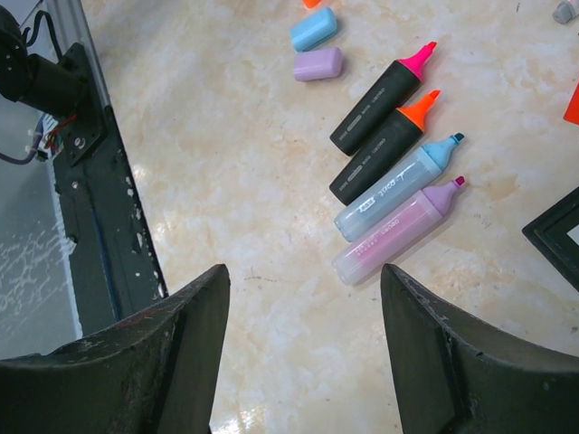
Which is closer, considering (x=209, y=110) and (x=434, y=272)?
(x=434, y=272)

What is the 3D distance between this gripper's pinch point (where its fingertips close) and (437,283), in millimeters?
128

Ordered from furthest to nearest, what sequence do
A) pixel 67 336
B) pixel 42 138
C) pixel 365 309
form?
1. pixel 42 138
2. pixel 67 336
3. pixel 365 309

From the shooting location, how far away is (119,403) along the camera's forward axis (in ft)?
0.209

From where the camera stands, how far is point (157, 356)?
79mm

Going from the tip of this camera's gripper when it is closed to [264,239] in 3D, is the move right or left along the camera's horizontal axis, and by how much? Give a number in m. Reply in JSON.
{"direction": "left", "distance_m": 0.026}

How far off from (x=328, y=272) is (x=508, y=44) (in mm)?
197

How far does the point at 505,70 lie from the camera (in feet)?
0.808

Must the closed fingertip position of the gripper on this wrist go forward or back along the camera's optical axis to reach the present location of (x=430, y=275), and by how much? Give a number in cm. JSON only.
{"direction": "forward", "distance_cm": 9.5}

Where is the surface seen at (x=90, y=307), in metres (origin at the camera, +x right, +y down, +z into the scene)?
(-0.207, 0.095, 0.419)

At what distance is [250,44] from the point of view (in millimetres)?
388

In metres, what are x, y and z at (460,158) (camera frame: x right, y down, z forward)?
(0.113, -0.038, 0.250)

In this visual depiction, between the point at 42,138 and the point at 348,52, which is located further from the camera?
the point at 42,138

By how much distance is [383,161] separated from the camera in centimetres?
26.6

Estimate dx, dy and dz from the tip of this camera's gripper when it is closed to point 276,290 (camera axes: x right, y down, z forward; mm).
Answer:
(-16, 36, 157)

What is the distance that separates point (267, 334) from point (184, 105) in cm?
26.0

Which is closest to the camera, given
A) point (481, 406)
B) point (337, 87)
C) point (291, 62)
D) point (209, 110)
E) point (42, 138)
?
point (481, 406)

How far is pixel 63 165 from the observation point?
519 mm

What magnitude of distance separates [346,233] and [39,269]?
412mm

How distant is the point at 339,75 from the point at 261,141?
3.45 inches

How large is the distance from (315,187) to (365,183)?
0.048 m

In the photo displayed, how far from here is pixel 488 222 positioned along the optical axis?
0.759ft

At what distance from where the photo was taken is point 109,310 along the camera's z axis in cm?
40.2

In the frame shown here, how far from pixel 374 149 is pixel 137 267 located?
26.7cm

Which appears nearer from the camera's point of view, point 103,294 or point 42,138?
point 103,294

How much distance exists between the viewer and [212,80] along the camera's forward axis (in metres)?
0.408

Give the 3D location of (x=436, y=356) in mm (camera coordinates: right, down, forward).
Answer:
(32, 30, 82)
